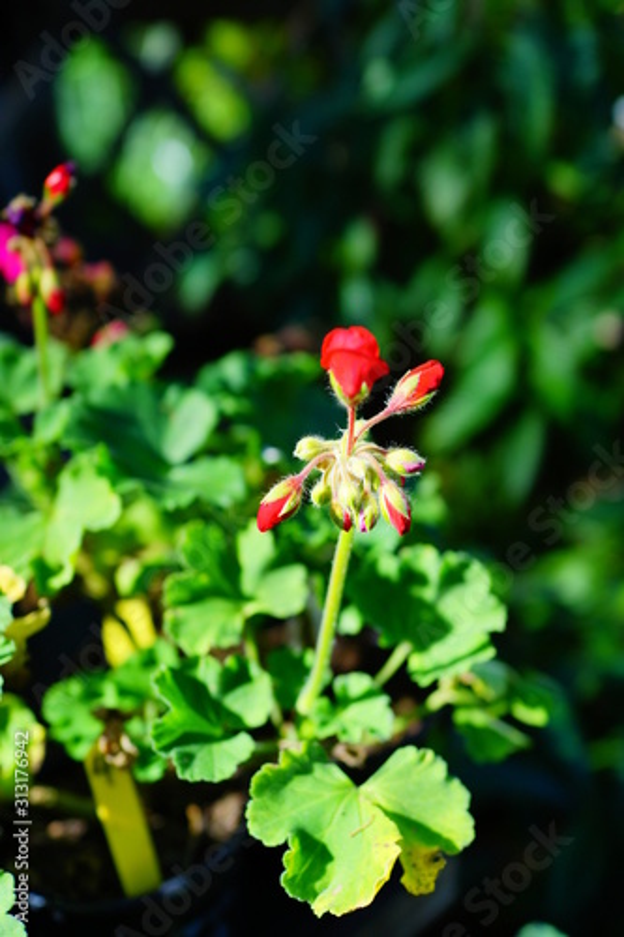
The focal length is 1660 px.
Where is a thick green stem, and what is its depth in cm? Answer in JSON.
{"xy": [326, 623], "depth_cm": 52.1}
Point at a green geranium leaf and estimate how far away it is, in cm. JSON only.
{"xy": [358, 825], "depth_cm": 49.5}
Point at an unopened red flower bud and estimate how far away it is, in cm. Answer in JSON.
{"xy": [353, 362], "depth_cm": 47.1}
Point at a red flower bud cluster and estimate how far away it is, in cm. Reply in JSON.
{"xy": [353, 454], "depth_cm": 48.6}
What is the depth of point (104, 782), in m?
0.549
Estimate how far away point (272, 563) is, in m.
0.570
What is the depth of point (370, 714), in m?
0.534
